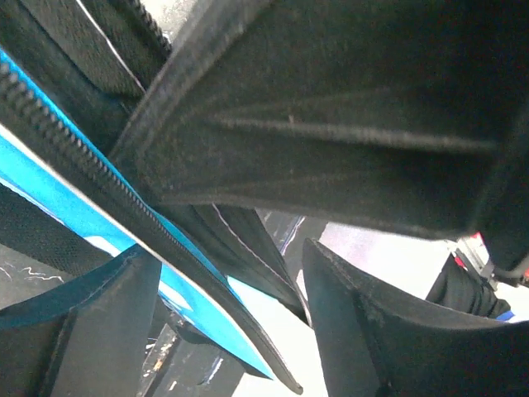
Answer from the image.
the zip seen at (80, 156) from gripper fingertips = 9 cm
